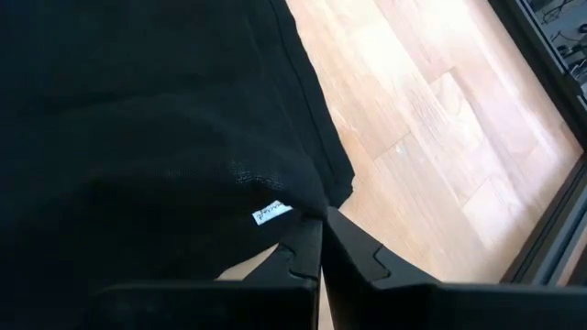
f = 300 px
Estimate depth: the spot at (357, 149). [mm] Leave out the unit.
208
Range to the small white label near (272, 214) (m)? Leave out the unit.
0.169
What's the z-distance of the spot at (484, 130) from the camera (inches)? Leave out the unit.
10.6
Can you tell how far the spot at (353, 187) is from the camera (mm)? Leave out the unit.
199
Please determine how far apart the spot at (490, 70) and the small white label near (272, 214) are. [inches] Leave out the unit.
10.9
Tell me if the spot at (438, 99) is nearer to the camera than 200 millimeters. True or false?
False
